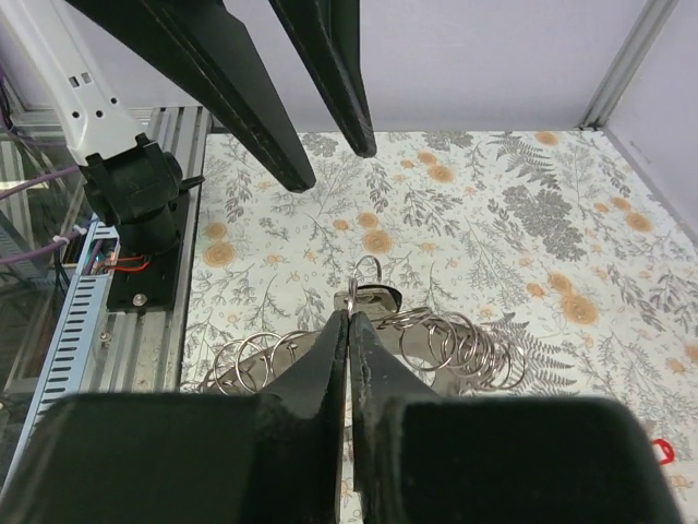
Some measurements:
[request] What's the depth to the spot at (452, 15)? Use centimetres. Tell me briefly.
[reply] Looks like 66 cm.
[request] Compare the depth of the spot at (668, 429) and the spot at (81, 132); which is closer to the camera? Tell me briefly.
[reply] Going with the spot at (81, 132).
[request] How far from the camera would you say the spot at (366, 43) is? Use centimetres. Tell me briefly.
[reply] Depth: 67 cm.
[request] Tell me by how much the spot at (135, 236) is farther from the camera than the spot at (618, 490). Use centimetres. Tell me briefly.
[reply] The gap is 45 cm.
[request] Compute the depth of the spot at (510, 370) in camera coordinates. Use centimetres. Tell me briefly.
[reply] It's 47 cm away.
